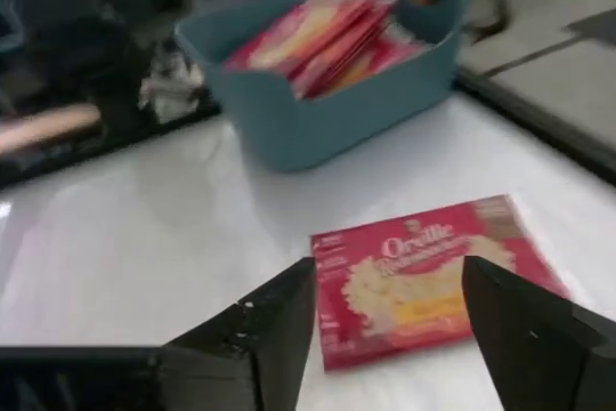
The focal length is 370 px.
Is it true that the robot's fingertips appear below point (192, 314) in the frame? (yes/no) No.
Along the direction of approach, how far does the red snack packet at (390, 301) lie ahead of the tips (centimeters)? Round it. 11 centimeters.
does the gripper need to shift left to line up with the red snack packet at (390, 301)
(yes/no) No.
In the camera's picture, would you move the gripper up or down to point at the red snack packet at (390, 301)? Down.
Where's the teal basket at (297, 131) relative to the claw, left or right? Left.
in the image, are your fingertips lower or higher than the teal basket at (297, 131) Lower.
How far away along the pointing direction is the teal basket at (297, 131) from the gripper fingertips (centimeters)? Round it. 23 centimeters.
